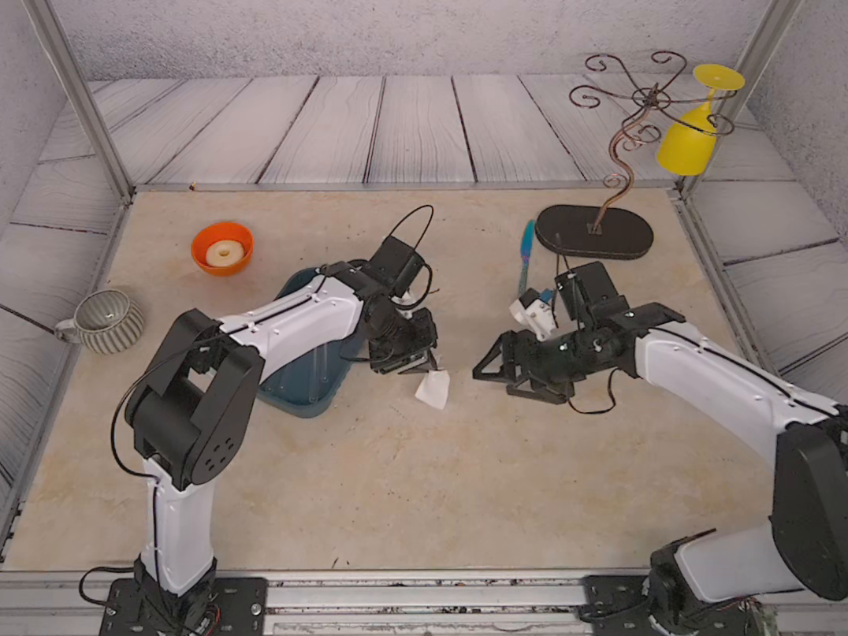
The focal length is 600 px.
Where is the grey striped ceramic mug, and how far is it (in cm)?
(94, 325), 100.8 cm
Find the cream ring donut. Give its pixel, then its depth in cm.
(220, 253), 107.6 cm
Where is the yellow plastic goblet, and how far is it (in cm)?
(687, 146), 98.8 cm
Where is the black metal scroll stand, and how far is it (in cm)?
(608, 232), 112.9 cm
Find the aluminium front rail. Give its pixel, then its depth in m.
(427, 613), 0.756 m
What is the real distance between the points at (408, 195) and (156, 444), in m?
0.805
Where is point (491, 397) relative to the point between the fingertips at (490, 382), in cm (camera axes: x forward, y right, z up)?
9.3, 1.9, -4.7
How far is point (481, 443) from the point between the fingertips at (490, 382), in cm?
11.2
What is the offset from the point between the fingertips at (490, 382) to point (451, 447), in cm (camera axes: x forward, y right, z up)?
3.9, -5.1, -10.6
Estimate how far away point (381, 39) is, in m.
1.028
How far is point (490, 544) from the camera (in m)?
0.802
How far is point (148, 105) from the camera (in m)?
1.123
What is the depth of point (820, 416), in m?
0.464
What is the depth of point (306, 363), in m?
0.960
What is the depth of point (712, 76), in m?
0.926
